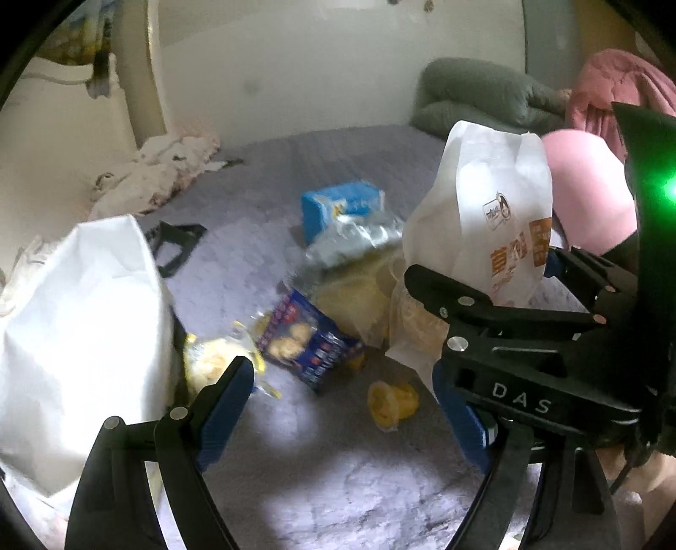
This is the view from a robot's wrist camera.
**Question:** I'm trying to figure out how much farther back the spot at column 548, row 265 is than the spot at column 488, row 312. Any idea?
(A) 109 mm (B) 53 mm (C) 76 mm (D) 36 mm
**Answer:** (D) 36 mm

**Question:** I want to know how far the spot at column 398, row 375 is from the camera.
(A) 404 mm (B) 147 mm (C) 243 mm
**Answer:** (C) 243 mm

**Question:** I'm checking: the spot at column 462, row 178 further than 60 mm from the camera?
(A) Yes (B) No
**Answer:** (A) Yes

**Question:** At what distance from the camera does the spot at column 392, row 174 appear?
(A) 194 mm (B) 586 mm (C) 338 mm (D) 1017 mm
**Answer:** (B) 586 mm

**Question:** Could you tell me how far apart the spot at column 462, row 178 and the spot at column 548, row 265 really are?
(A) 86 mm (B) 160 mm
**Answer:** (A) 86 mm

